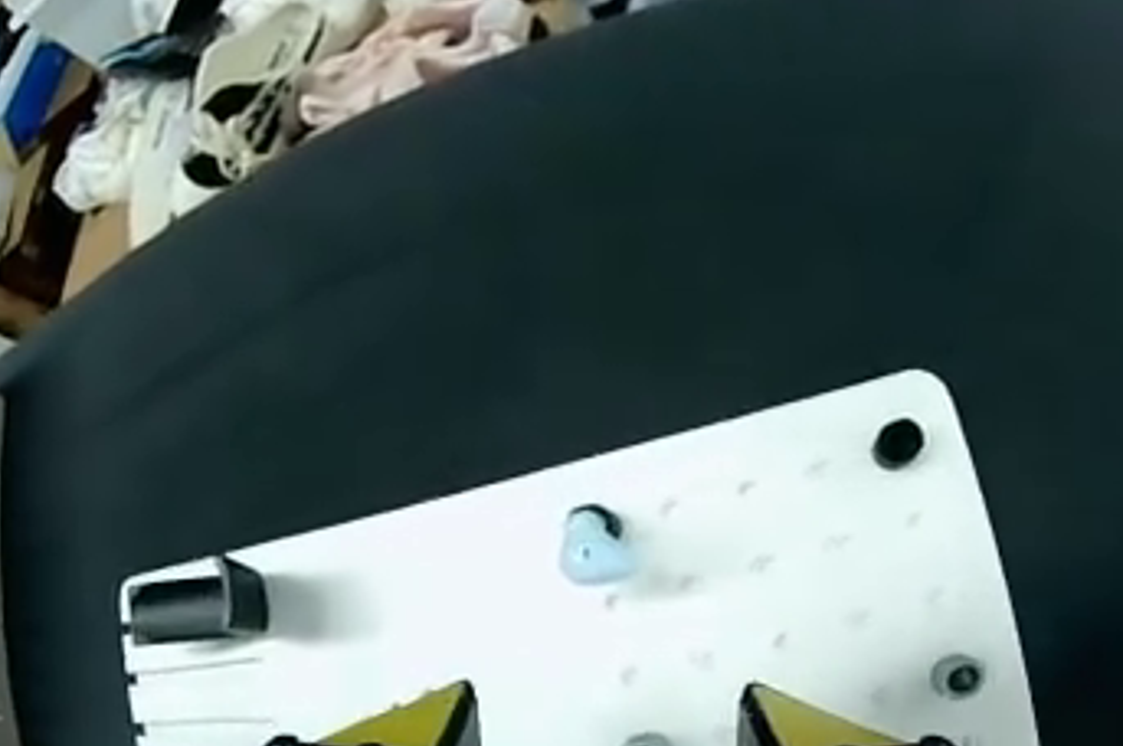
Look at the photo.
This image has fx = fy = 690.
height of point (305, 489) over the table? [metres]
0.000
